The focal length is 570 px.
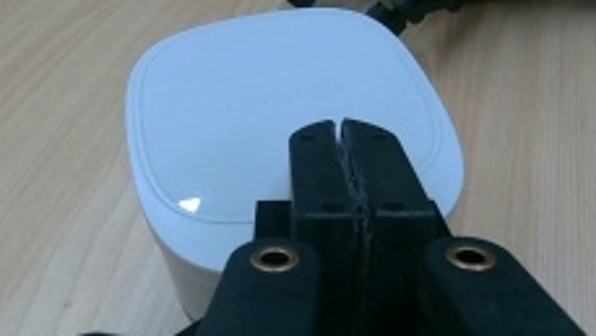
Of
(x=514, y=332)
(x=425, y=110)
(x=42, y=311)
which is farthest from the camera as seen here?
(x=42, y=311)

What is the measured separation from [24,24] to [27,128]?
11.3 cm

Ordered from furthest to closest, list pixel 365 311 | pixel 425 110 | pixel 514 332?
pixel 425 110, pixel 365 311, pixel 514 332

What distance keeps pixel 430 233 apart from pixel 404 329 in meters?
0.016

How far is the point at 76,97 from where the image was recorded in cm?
33.0

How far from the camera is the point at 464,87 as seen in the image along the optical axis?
322 millimetres

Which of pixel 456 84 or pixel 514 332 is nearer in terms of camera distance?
pixel 514 332

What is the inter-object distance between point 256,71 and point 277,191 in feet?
0.158

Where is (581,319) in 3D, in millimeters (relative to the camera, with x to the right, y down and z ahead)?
(111, 59, 220)

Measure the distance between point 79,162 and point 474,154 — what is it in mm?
203

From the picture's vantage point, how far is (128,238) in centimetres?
25.7

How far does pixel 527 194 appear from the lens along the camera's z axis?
0.266 m

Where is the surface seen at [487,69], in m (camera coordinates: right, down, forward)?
(0.112, -0.058, 0.334)

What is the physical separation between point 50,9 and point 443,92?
10.95 inches

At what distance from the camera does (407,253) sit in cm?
8.5

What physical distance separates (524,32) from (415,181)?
0.305 m

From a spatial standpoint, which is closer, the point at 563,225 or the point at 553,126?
the point at 563,225

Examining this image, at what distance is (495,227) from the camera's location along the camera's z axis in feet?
0.828

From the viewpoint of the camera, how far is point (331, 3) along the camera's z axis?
0.392 metres

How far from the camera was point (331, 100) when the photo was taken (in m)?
0.153

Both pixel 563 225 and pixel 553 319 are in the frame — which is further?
pixel 563 225

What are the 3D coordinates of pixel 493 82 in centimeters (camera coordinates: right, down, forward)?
(11.2, -4.9, 32.5)

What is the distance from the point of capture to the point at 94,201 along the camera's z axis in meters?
0.274
